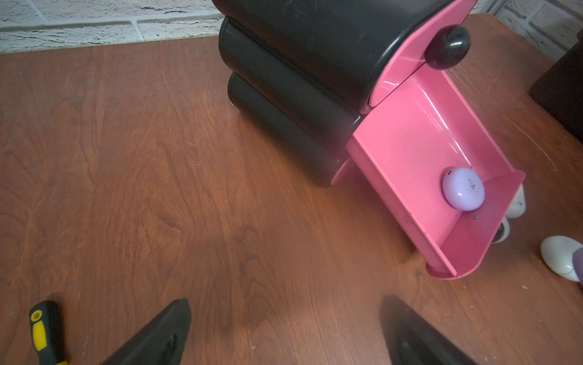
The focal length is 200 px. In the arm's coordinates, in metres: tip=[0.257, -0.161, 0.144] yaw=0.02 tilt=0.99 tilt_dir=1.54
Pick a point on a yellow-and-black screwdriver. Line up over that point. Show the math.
Yellow-and-black screwdriver: pixel (47, 311)
Where the gripper would land: (278, 307)
Offset right in the image ~ -0.214 m
Offset up in the image ~ -0.003 m
Image right, in the arm's axes = (cos(yaw), sin(yaw)) = (cos(0.02), sin(0.02)) = (1.000, 0.020)
Image up, in the arm's axes = (-sin(yaw), cos(yaw)) = (-0.020, 1.000)
Move = offset right * image right + offset up * image up = -0.214 * (1.000, 0.020) + (-0.003) * (-0.020, 1.000) = (-0.214, -0.007) m
Goal = tip + move = (0.257, -0.161) + (-0.214, -0.007) = (0.043, -0.168) m
Length of the move = sqrt((-0.214)**2 + (-0.007)**2) = 0.214 m
Lined up before moving (within 0.02 m)? 0.214 >= 0.02, so no
